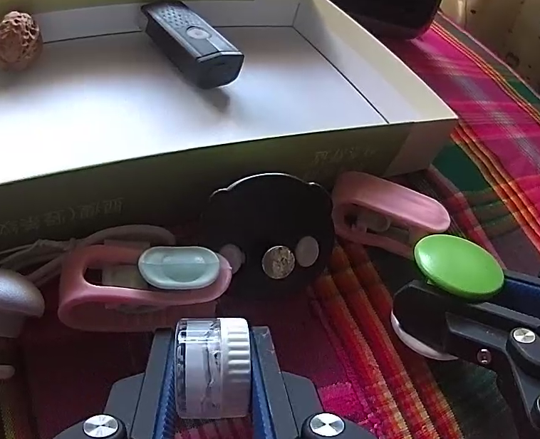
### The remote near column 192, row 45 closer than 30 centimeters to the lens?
Yes.

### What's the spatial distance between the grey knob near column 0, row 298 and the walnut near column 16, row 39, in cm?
14 centimeters.

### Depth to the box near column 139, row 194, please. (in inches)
5 inches.

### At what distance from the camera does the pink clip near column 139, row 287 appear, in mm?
113 millimeters.

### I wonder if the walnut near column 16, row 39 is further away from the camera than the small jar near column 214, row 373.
Yes.

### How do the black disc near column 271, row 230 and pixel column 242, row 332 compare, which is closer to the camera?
Pixel column 242, row 332.

